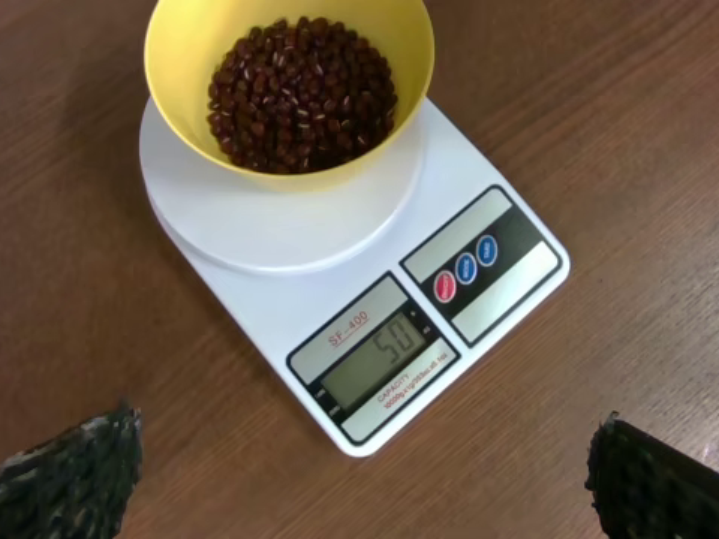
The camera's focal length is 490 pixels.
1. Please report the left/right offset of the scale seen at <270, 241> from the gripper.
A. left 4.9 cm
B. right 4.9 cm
A
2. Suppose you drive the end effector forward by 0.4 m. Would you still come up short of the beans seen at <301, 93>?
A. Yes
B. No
B
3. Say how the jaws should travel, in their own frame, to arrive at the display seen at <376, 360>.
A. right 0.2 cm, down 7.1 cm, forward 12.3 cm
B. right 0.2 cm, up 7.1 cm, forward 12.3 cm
A
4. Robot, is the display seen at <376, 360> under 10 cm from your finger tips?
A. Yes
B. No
B
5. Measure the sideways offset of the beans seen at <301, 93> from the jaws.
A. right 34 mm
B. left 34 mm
B
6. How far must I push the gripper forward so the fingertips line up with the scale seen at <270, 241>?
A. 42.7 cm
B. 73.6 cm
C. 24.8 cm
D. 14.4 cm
D
